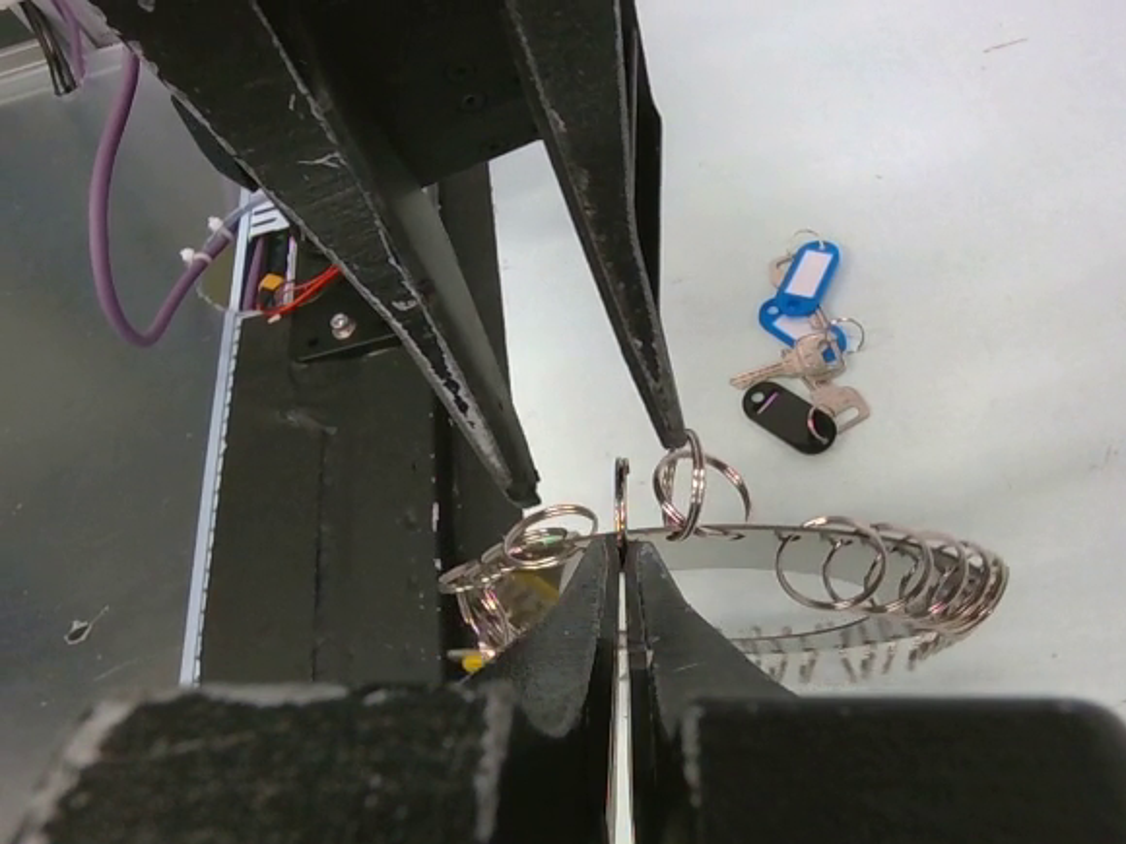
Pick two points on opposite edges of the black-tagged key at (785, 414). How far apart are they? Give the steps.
Physical size ≈ 4.8 cm
Endpoints: (746, 390), (829, 443)
Size in the image = √((829 − 746)² + (443 − 390)²) = 98 px
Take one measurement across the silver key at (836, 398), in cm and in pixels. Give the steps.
Physical size ≈ 2.6 cm
Endpoints: (821, 382), (858, 422)
Size in the image = √((858 − 821)² + (422 − 382)²) = 54 px
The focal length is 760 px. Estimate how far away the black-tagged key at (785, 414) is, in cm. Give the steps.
Depth = focal length × physical size ÷ size in the image = 760 × 4.8 ÷ 98 = 37.2 cm
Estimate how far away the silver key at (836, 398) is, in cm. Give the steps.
Depth = focal length × physical size ÷ size in the image = 760 × 2.6 ÷ 54 = 36.6 cm
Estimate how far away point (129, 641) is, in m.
0.37
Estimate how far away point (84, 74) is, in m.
0.61
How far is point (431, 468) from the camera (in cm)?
37.7
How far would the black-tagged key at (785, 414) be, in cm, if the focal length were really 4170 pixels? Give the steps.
Depth = focal length × physical size ÷ size in the image = 4170 × 4.8 ÷ 98 = 204.2 cm
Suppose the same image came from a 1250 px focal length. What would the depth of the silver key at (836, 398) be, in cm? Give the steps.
Depth = focal length × physical size ÷ size in the image = 1250 × 2.6 ÷ 54 = 60.2 cm
